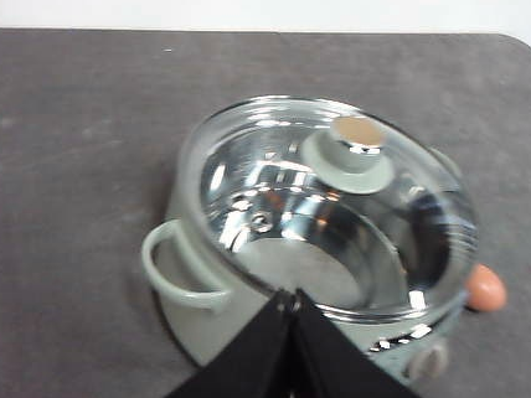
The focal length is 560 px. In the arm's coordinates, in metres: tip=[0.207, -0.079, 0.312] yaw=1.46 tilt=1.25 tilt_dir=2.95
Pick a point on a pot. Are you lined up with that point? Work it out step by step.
Pot: pixel (195, 316)
Spot straight below the gripper: below the image
Error right in the image ~ -0.016 m
Error up in the image ~ 0.159 m
Image right, in the arm's axes = (cos(yaw), sin(yaw)) = (cos(1.46), sin(1.46)) = (0.111, 0.994)
Image up, in the arm's axes = (-sin(yaw), cos(yaw)) = (-0.994, 0.111)
Move = error right * image right + error up * image up = -0.016 * (0.111, 0.994) + 0.159 * (-0.994, 0.111) = (-0.160, 0.002) m
New position = tip + move = (0.207, -0.079) + (-0.160, 0.002) = (0.047, -0.077) m
Length of the move = sqrt((-0.160)**2 + 0.002**2) = 0.160 m
Lined up (within 0.02 m)? 0.160 >= 0.02, so no
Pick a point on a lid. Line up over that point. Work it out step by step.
Lid: pixel (331, 205)
Spot straight below the gripper: below the image
Error right in the image ~ 0.094 m
Error up in the image ~ 0.315 m
Image right, in the arm's axes = (cos(yaw), sin(yaw)) = (cos(1.46), sin(1.46)) = (0.111, 0.994)
Image up, in the arm's axes = (-sin(yaw), cos(yaw)) = (-0.994, 0.111)
Move = error right * image right + error up * image up = 0.094 * (0.111, 0.994) + 0.315 * (-0.994, 0.111) = (-0.303, 0.128) m
New position = tip + move = (0.207, -0.079) + (-0.303, 0.128) = (-0.096, 0.049) m
Length of the move = sqrt((-0.303)**2 + 0.128**2) = 0.329 m
Lined up before the move (within 0.02 m)? 0.329 >= 0.02, so no
